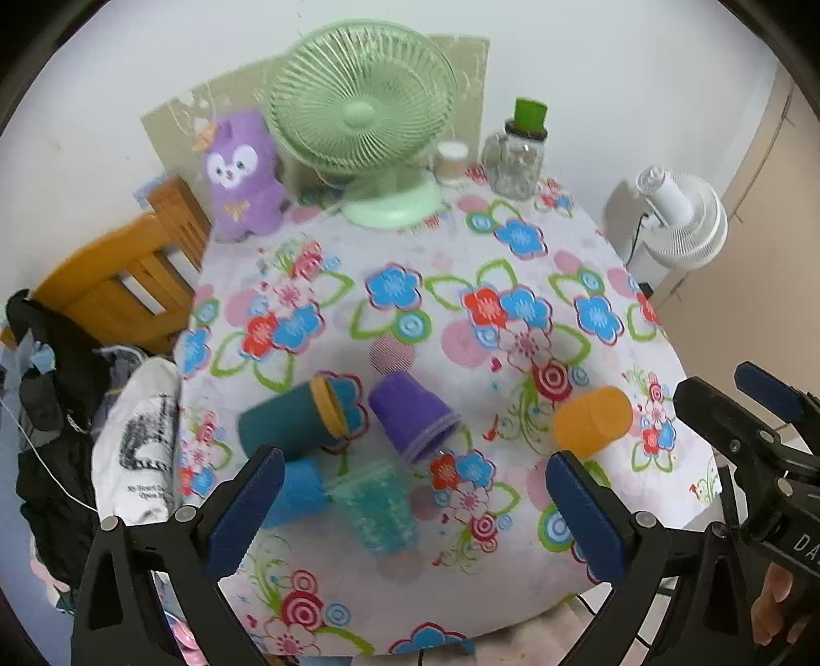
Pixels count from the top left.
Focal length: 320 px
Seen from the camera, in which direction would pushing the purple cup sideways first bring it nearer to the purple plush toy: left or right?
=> left
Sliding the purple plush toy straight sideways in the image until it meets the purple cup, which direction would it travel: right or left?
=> right
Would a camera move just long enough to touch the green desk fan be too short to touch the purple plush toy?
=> yes
